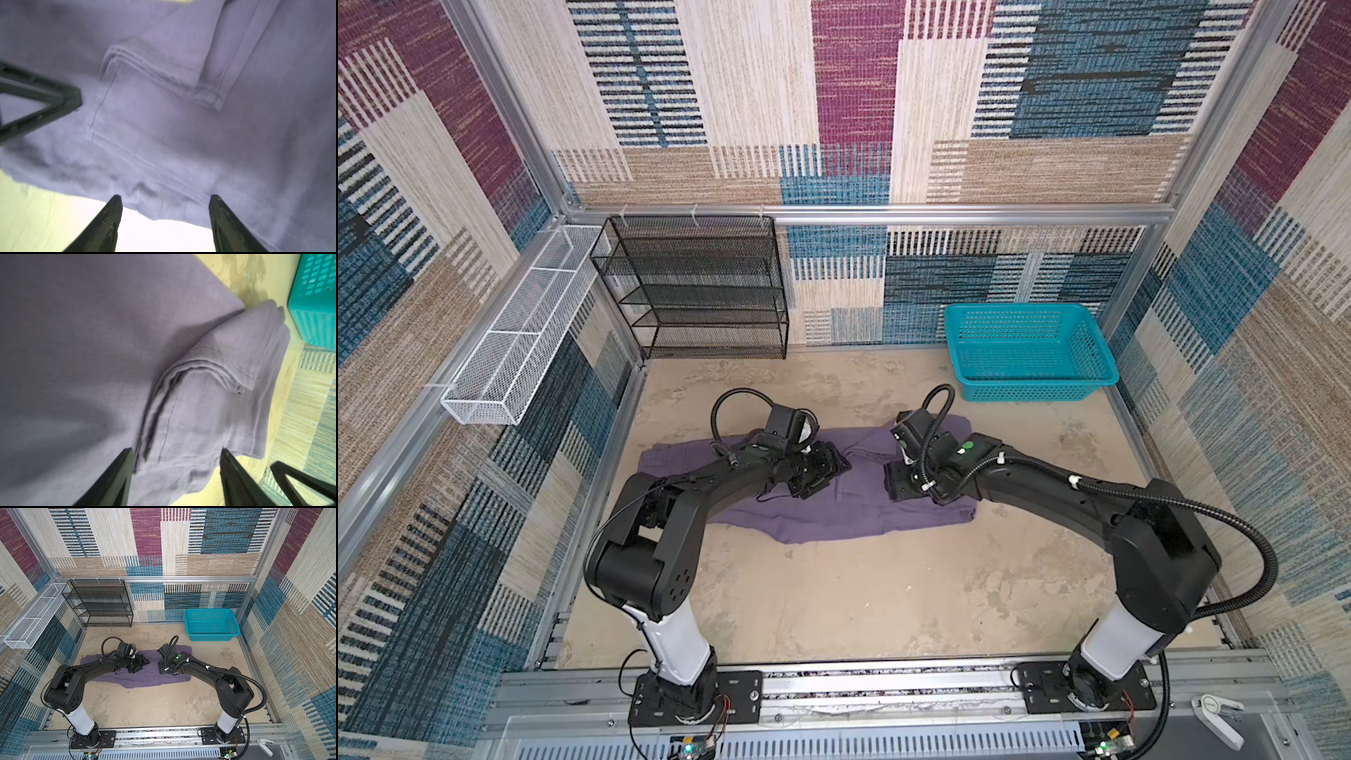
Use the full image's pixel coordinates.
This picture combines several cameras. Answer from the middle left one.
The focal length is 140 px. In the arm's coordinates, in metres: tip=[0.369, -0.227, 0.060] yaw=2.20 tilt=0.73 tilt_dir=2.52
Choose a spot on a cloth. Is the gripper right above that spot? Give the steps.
Cloth: at (69, 341)
Going straight down, the gripper lands at: (151, 434)
Error right in the picture ≈ -0.043 m
Error up in the picture ≈ 0.071 m
Picture right, in the arm's axes = (cos(yaw), sin(yaw)) = (cos(2.20), sin(2.20)) = (-0.589, 0.808)
Picture up, in the arm's axes = (-sin(yaw), cos(yaw)) = (-0.808, -0.589)
Move = error right × picture right + error up × picture up = -0.043 × (-0.589, 0.808) + 0.071 × (-0.808, -0.589) = (-0.032, -0.077) m
Target = tip + move = (0.369, -0.227) + (-0.032, -0.077) = (0.337, -0.304) m
Length of the move = √((-0.032)² + (-0.077)²) = 0.083 m
Lined up (within 0.02 m)? 0.083 ≥ 0.02, so no
